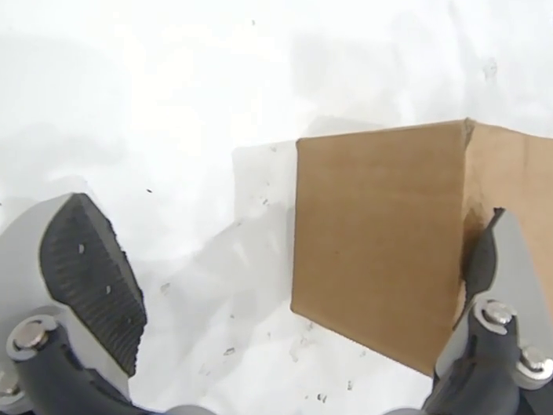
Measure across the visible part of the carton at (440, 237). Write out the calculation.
Physical size: about 8.0 cm
Opposite edges: (415, 369), (463, 120)
Apparent size = sqrt((463 - 415)^2 + (369 - 120)^2) = 254 px
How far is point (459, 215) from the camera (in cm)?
11.2
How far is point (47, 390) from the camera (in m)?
0.07
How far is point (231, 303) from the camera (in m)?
0.16
